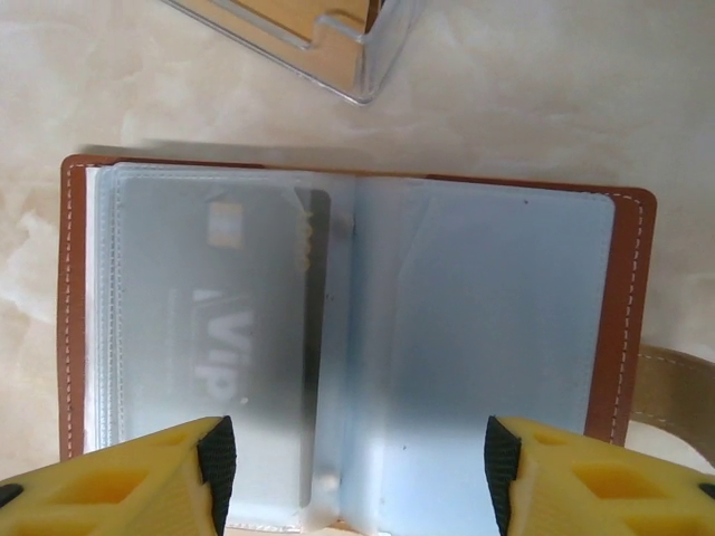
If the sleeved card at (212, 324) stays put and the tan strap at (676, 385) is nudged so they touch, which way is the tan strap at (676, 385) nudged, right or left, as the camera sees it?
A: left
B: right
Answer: A
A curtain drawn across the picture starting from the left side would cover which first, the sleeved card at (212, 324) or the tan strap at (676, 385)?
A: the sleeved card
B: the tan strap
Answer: A
